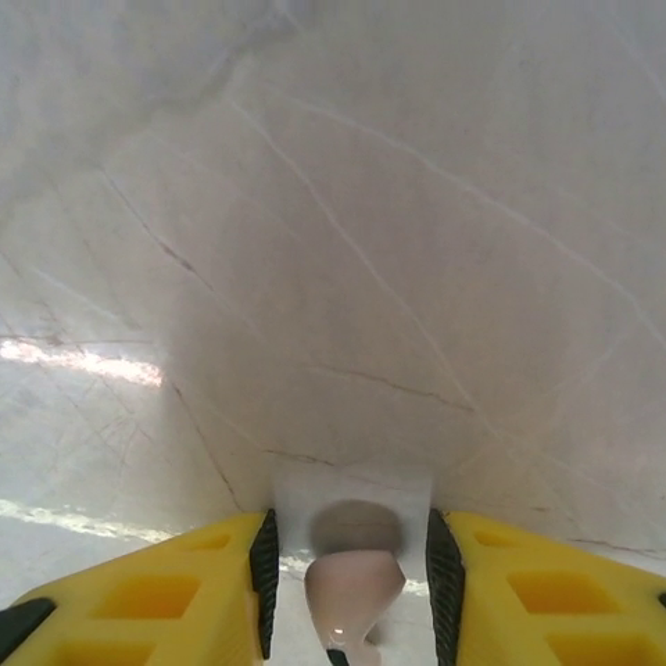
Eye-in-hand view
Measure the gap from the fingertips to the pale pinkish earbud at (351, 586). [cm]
0.7cm
